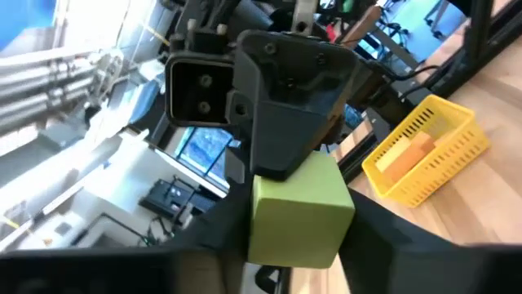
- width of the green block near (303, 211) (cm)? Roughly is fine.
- 3 centimetres.
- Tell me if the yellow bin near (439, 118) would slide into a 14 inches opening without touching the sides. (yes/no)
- Yes.
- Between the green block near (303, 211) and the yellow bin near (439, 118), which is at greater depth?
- The yellow bin.
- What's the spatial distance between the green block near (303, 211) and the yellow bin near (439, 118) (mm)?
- 426 millimetres.
